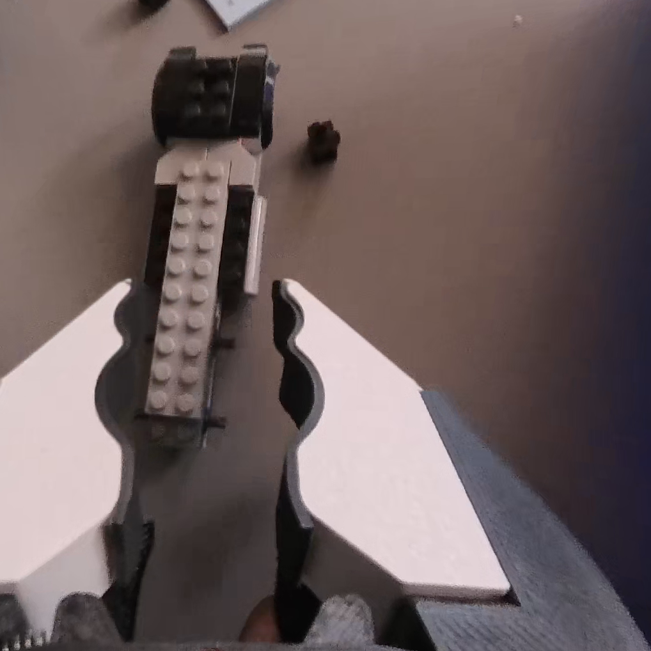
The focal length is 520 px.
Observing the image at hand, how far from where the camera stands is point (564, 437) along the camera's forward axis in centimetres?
16.1

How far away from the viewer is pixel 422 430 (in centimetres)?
9.2

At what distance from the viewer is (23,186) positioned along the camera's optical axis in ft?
0.568

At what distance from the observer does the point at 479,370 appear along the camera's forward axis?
0.164m

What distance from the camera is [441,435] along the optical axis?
0.092 m

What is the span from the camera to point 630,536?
15.5 cm

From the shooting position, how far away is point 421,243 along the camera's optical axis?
0.565 feet

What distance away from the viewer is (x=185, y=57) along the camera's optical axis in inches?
6.34

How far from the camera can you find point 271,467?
15.5 centimetres

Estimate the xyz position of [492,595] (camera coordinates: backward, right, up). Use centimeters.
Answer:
(-6.9, 1.9, -3.3)
